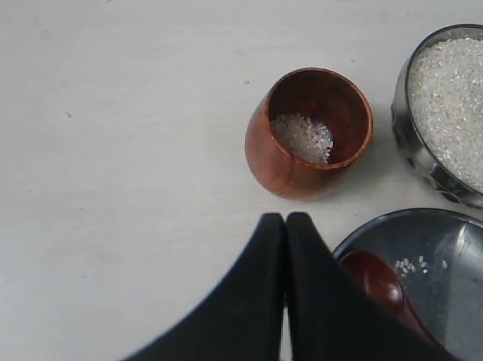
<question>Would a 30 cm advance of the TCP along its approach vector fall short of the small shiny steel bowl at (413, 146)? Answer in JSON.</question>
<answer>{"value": false}</answer>
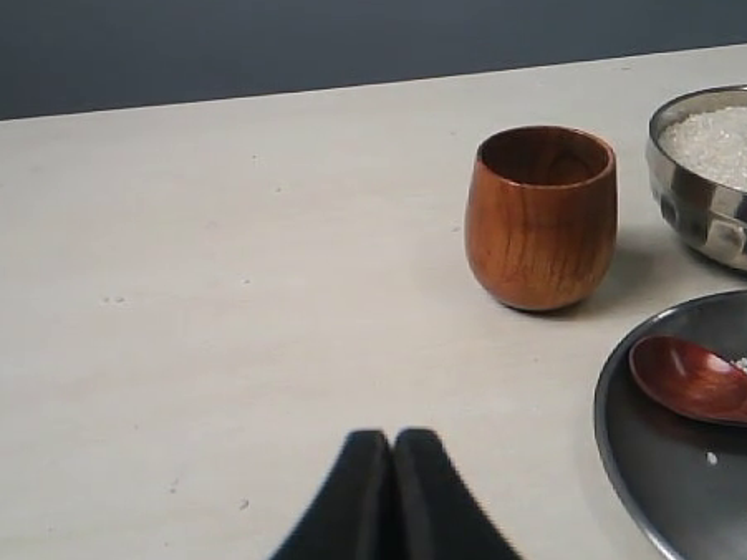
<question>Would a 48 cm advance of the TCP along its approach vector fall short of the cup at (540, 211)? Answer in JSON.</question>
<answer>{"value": false}</answer>
